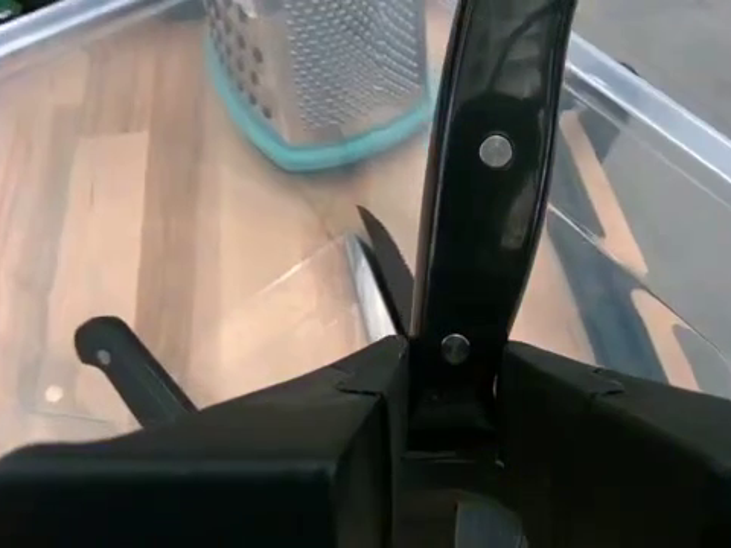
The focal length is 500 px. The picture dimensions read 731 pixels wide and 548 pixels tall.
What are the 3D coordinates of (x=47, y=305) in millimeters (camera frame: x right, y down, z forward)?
(-166, 16, 269)

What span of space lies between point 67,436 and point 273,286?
116 millimetres

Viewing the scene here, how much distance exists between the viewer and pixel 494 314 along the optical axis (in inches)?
3.70

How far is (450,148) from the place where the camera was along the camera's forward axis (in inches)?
3.43

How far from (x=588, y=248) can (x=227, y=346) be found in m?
0.199

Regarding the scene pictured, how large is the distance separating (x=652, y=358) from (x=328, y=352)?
6.32 inches

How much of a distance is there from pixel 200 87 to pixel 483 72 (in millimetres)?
303

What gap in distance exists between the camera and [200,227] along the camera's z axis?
0.287 meters

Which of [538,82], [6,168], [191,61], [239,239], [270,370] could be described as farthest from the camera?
[191,61]

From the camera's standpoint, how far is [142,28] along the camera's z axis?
37.5 cm

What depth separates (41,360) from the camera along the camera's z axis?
255 mm

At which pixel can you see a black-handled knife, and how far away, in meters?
[485, 168], 0.087 meters

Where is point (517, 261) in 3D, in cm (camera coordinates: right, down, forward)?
(2.9, -0.2, 9.1)

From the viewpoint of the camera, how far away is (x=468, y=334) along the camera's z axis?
0.095 m

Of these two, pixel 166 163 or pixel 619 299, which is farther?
pixel 166 163

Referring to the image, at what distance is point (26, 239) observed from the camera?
0.951 ft

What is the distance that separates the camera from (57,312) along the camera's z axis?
0.267m

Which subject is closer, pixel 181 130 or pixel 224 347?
pixel 224 347
